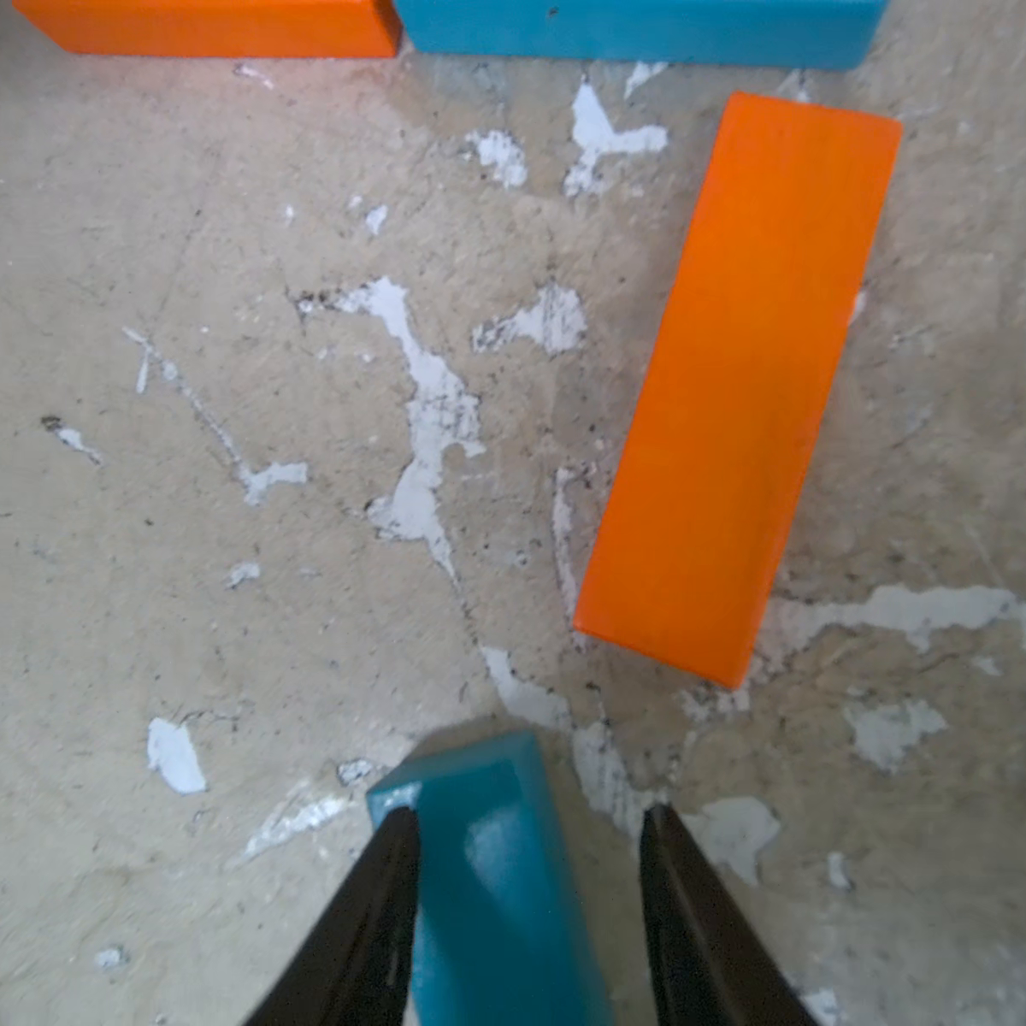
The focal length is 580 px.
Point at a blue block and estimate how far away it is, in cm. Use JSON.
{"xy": [791, 33], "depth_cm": 10.2}
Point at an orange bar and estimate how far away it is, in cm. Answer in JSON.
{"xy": [780, 240], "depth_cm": 9.5}
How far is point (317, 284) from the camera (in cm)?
12.6
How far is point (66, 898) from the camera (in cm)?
12.8
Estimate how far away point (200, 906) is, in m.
0.12
